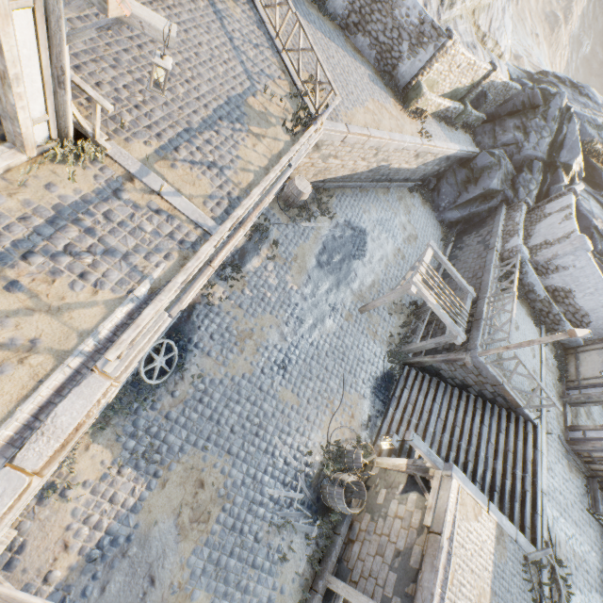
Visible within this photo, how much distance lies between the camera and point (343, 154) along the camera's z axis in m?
13.2

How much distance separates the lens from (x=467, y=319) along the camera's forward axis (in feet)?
43.9

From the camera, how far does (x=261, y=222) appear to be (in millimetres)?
12227

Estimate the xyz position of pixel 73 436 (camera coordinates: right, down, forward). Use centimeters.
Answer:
(-332, 197, 440)

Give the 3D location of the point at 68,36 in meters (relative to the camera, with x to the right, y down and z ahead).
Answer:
(-3.32, -3.78, 4.30)

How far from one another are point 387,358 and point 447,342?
256cm

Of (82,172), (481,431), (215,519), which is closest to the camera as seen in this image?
(82,172)

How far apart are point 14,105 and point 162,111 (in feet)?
11.4

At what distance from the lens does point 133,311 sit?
5.41 metres

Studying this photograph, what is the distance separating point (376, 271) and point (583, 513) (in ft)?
40.5

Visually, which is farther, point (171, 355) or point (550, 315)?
point (550, 315)

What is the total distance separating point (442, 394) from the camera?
12.8 m

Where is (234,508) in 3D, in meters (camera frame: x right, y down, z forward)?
(-1.81, 5.55, 8.09)

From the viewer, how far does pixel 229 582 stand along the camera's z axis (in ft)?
24.5

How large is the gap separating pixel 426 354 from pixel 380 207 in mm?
9011

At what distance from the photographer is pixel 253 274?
438 inches

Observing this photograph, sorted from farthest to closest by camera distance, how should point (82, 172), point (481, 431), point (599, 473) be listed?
point (599, 473) → point (481, 431) → point (82, 172)

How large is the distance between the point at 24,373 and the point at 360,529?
30.7 ft

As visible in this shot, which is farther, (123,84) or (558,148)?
(558,148)

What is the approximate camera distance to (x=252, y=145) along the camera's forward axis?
342 inches

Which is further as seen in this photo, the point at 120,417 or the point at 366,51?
the point at 366,51

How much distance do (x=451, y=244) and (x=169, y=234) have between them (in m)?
19.0

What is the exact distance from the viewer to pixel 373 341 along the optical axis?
13312mm
